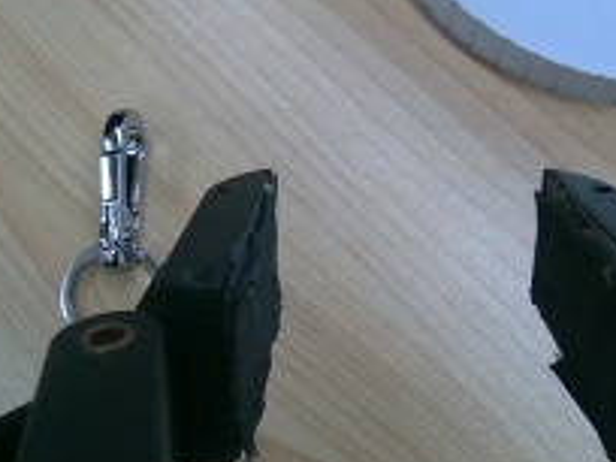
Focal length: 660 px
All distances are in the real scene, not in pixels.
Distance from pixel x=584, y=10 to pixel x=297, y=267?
~0.121 m
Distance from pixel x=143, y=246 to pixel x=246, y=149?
~0.042 m
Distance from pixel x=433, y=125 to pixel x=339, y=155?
~0.031 m
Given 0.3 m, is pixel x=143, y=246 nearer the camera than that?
yes
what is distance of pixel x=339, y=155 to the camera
~0.204 m
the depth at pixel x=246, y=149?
~0.206 m
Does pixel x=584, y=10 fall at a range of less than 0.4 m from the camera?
yes
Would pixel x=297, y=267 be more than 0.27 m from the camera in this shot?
no
